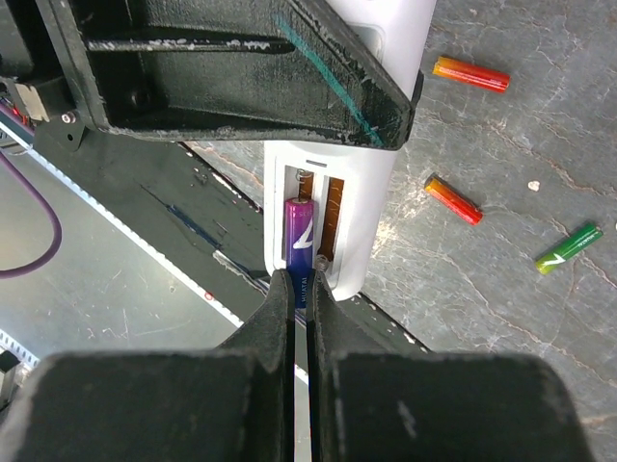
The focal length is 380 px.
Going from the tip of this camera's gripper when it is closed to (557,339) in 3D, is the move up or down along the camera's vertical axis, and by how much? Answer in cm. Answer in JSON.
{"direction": "down", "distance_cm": 6.3}

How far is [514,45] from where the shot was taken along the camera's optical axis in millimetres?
212

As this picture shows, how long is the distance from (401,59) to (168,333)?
41.3 cm

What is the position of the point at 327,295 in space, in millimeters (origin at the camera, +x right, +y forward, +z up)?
(6, 113, -19)

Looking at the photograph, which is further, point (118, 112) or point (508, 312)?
point (508, 312)

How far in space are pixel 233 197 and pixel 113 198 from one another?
0.440 feet

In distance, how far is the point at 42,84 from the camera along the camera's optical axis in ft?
0.30

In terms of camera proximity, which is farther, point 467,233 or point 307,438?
point 307,438

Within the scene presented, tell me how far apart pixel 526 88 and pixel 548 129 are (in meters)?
0.03

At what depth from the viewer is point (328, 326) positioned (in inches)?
3.53

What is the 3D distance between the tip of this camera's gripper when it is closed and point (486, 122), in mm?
167

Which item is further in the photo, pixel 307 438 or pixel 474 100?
pixel 307 438

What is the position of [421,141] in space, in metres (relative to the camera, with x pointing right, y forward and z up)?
(0.077, 0.252, 0.060)

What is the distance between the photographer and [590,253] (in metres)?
0.25

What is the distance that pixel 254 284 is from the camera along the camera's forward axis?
35.1cm

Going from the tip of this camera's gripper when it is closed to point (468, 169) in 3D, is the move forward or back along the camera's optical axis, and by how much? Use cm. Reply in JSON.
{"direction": "forward", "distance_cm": 10.0}

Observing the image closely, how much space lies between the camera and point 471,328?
11.85 inches

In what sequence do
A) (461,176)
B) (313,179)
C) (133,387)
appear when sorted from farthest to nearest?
(461,176), (313,179), (133,387)

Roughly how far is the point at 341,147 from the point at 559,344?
0.887 feet

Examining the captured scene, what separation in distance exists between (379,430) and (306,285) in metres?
0.10

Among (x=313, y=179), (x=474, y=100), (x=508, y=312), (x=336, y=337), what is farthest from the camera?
(x=508, y=312)

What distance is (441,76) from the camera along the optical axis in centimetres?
23.1

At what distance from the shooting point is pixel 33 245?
44.6cm

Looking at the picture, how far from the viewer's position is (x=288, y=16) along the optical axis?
85 millimetres

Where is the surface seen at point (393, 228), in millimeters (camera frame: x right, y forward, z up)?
(66, 286, 2)

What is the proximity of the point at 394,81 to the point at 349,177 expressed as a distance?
1.26 inches

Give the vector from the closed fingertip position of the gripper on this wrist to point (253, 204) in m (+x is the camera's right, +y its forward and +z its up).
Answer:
(-0.043, 0.168, 0.041)
